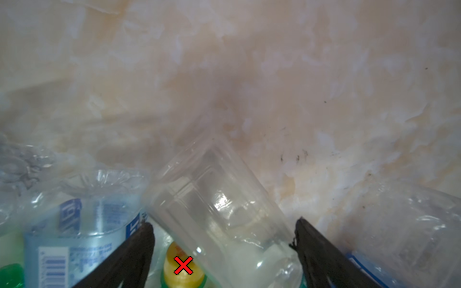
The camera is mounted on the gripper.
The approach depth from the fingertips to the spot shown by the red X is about 0.8 cm.
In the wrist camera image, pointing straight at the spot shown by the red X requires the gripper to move down.
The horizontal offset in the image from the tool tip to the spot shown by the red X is 3.0 cm to the left.
